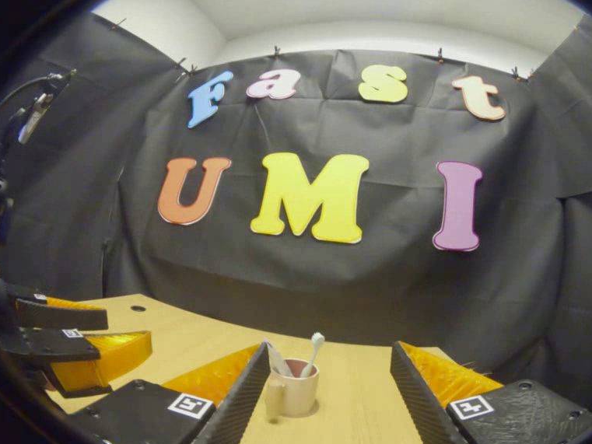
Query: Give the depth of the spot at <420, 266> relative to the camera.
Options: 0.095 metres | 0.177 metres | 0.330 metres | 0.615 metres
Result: 0.615 metres
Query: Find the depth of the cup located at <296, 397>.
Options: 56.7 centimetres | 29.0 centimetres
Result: 29.0 centimetres
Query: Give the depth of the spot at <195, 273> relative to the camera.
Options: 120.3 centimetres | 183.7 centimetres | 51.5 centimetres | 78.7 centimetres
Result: 78.7 centimetres
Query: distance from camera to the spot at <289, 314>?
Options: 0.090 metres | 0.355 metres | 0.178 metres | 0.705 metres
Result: 0.705 metres
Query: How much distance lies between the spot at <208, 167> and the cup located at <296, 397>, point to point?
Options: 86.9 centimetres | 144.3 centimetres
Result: 86.9 centimetres
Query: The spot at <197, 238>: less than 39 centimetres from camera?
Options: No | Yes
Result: No
